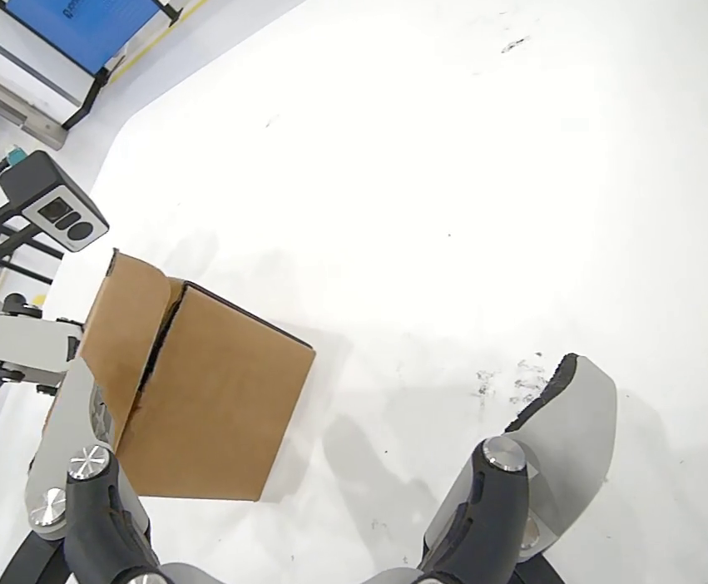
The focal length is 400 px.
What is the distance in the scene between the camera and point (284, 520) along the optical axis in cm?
16.9

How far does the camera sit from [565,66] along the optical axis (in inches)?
7.33

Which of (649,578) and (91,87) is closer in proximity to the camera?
(649,578)

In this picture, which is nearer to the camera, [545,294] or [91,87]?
[545,294]

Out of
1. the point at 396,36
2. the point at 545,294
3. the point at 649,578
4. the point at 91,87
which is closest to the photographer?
the point at 649,578

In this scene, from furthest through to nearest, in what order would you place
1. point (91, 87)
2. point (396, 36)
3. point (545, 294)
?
point (91, 87) > point (396, 36) > point (545, 294)

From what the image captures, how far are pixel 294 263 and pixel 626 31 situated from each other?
187 mm

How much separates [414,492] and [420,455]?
14 millimetres

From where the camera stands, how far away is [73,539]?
61 millimetres

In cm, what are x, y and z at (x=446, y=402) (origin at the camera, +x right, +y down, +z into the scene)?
(3.4, 4.3, 15.4)

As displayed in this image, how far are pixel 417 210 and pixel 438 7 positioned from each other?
14.3 centimetres

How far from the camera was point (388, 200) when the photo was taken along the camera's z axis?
214 millimetres

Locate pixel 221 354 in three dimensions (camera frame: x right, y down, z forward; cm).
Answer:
(-5.6, 2.6, 15.6)

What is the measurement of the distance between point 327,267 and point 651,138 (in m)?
0.15

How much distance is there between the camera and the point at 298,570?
15.5 centimetres

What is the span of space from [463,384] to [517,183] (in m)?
0.09

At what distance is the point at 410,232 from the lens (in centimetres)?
19.7

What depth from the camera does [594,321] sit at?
138 millimetres

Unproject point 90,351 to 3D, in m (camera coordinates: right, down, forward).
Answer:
(-0.085, 0.019, 0.116)

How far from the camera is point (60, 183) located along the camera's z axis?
0.723 ft

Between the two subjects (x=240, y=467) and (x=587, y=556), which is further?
(x=240, y=467)

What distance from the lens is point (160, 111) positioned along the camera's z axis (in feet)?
1.55

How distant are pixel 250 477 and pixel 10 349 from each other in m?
0.12
